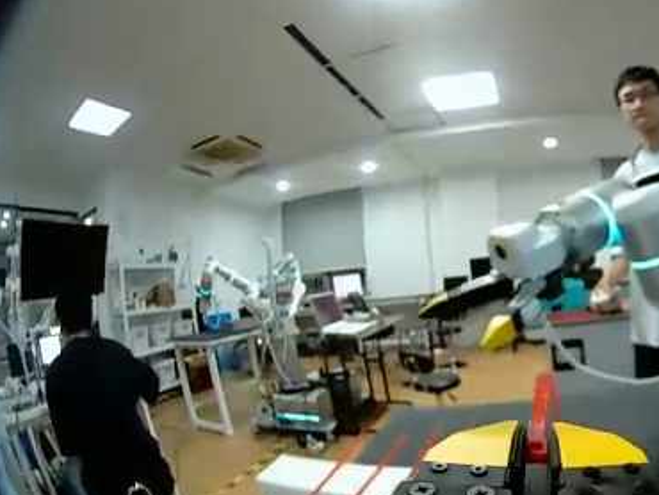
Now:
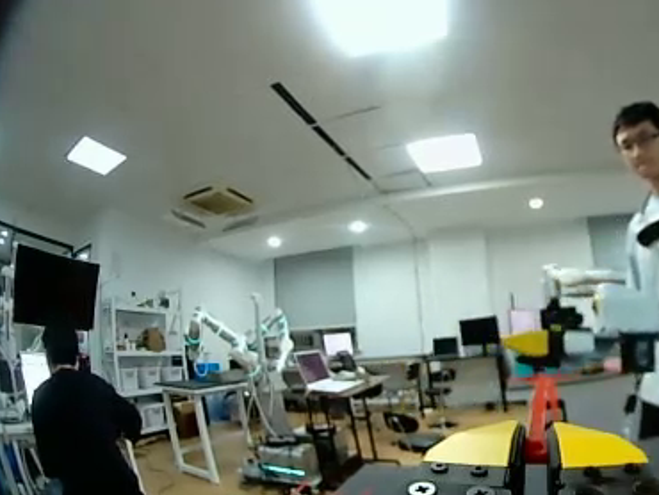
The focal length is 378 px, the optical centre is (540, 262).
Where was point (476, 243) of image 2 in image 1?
[487, 181]
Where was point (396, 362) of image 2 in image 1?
[406, 302]
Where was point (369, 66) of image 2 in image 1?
[386, 6]
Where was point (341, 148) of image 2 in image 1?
[354, 88]
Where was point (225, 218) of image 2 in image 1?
[233, 165]
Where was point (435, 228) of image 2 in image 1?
[446, 167]
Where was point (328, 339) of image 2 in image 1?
[338, 281]
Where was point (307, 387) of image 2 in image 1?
[321, 330]
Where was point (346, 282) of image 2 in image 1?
[356, 222]
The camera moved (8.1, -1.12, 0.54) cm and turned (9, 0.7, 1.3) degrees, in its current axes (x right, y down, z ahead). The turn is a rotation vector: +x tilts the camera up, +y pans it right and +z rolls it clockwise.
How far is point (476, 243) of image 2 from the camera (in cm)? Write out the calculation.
In image 1: (487, 181)
Lens distortion: small
With the camera's turn undone = (487, 181) rotated by (-9, -0.7, -1.3) degrees = (482, 243)
Disparity in x = 482 − 476 = 6 px, too small to triangulate
Depth ≈ 476.7 cm
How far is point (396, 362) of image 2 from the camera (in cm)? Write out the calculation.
In image 1: (406, 302)
Lens distortion: too large to triangulate
Depth ≈ 451.7 cm
